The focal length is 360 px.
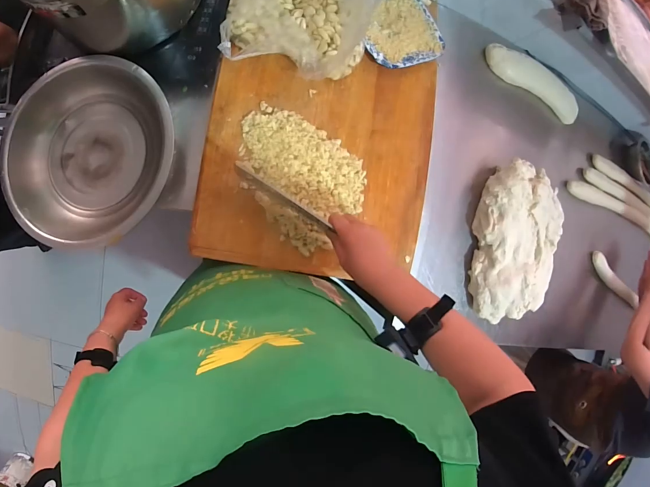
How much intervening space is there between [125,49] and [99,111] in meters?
0.129

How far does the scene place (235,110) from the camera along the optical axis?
0.596 m

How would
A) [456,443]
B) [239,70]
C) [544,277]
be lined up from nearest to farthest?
[456,443] → [239,70] → [544,277]

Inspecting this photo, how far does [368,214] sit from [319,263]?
13.2cm

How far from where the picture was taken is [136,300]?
58.8cm

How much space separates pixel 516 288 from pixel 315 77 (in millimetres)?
600

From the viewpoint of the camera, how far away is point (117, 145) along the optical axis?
0.553 metres

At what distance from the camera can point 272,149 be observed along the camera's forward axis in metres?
0.609

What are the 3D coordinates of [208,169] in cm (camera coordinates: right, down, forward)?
(-20.3, -13.4, 60.0)

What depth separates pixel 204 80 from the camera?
0.589 metres

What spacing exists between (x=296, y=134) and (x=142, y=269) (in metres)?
0.953

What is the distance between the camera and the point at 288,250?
0.639 m

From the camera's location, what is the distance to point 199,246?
1.999 ft

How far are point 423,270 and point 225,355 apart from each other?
2.021ft

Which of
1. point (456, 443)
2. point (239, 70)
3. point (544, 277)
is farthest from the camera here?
point (544, 277)

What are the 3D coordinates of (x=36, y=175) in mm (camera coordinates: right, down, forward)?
(-515, -138, 480)

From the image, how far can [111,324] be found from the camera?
0.487 m

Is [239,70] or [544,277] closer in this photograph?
[239,70]

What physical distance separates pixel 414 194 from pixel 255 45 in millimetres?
408

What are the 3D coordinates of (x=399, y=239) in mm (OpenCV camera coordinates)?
(148, -9, 697)

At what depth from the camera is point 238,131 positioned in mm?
600
